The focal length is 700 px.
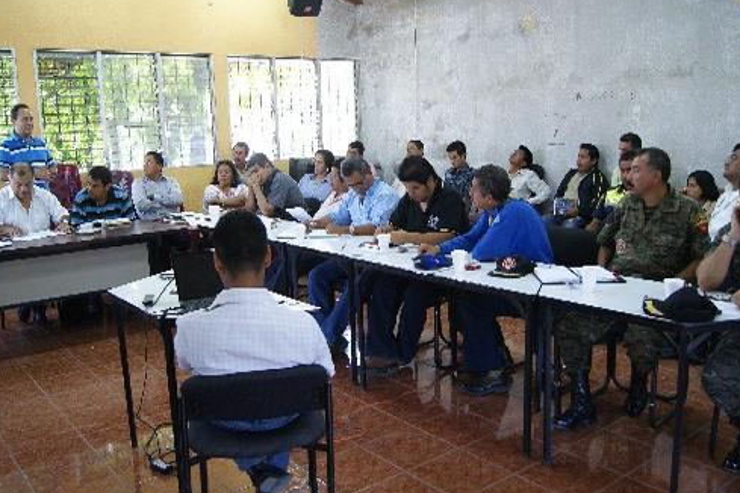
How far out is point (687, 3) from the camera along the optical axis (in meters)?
5.93

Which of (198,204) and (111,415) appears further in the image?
(198,204)

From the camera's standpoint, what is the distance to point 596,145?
6850 mm

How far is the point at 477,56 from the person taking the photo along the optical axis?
8.04m

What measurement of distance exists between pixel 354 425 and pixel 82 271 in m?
2.65

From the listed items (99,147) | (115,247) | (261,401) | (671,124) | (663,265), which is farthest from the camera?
(99,147)

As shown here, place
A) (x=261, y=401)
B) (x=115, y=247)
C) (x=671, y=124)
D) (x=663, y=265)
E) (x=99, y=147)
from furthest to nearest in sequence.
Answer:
(x=99, y=147)
(x=671, y=124)
(x=115, y=247)
(x=663, y=265)
(x=261, y=401)

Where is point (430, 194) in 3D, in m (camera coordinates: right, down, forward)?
(0.37, -0.32, 4.24)

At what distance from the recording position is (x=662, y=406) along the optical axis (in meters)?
3.57

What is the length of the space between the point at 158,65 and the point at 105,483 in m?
6.38

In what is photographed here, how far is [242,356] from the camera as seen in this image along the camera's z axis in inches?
83.9

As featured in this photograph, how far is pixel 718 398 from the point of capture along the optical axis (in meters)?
2.81

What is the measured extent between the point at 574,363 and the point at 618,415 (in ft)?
1.35

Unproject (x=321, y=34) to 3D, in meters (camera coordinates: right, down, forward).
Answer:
(-0.66, -2.89, 9.59)

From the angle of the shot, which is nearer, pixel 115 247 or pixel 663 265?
pixel 663 265

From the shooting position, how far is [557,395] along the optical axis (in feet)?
11.6

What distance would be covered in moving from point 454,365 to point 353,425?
867mm

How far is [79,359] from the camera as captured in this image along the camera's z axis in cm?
465

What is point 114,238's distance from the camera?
201 inches

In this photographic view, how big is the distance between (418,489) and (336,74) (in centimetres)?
789

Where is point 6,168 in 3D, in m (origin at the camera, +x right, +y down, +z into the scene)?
(-3.25, -0.70, 6.38)

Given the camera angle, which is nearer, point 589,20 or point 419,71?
point 589,20

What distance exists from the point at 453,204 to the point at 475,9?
451cm
